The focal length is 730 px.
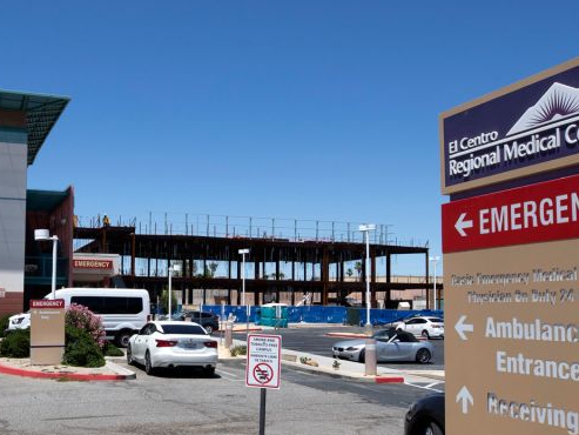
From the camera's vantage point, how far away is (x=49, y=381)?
17.0 metres

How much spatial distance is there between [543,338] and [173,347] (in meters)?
16.3

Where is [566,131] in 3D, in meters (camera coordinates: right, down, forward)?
(1.41, -0.43, 4.14)

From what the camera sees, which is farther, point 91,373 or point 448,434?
point 91,373

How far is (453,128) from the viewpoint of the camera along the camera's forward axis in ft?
16.4

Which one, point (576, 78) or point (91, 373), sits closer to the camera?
point (576, 78)

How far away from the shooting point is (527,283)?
423cm

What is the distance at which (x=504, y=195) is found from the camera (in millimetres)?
4470

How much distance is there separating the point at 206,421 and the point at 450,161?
8.72 m

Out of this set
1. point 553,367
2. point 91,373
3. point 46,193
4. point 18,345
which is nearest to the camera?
point 553,367

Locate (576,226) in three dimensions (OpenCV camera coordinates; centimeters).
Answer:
(141, 6, 396)

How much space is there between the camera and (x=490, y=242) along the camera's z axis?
179 inches

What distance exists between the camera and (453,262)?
15.6 feet

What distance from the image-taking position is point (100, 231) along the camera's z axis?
71414 mm

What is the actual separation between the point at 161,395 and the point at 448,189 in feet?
39.1

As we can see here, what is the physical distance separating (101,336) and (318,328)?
41350 mm

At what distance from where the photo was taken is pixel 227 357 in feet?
92.2

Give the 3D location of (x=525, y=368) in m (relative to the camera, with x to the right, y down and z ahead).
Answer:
(1.25, 0.83, 4.16)

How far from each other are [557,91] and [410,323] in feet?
115

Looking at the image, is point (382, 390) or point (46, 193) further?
point (46, 193)

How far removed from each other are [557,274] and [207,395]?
12817mm

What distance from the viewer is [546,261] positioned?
13.5 feet

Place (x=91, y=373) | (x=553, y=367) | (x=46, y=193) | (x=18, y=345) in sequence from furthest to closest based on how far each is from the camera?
(x=46, y=193) > (x=18, y=345) > (x=91, y=373) > (x=553, y=367)
